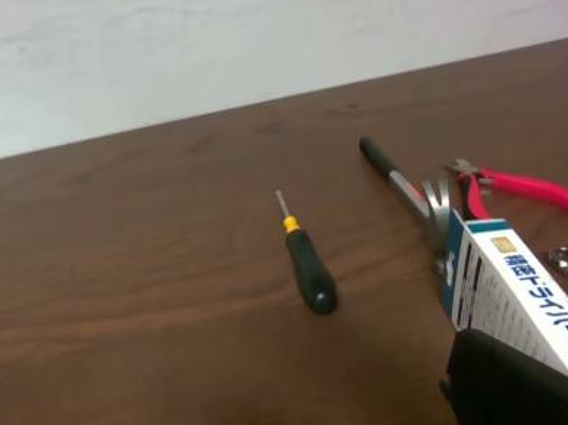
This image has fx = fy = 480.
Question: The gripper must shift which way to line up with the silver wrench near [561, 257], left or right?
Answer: right

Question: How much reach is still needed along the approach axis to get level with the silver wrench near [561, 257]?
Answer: 19.2 cm

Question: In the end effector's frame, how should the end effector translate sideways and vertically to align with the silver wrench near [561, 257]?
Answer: 22.3 cm right; 9.2 cm down

